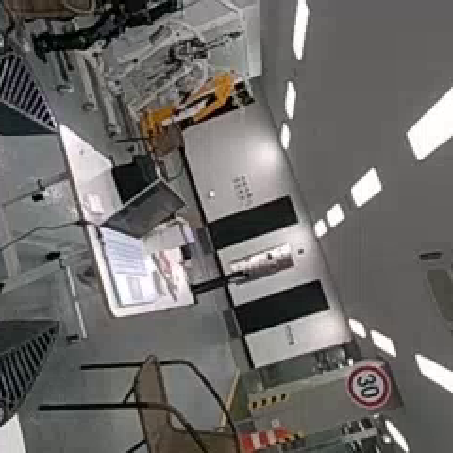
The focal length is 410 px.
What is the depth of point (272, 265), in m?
9.033
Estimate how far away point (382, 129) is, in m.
4.194
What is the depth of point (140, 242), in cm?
159.7
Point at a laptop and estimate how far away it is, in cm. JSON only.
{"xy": [151, 206], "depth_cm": 131.5}
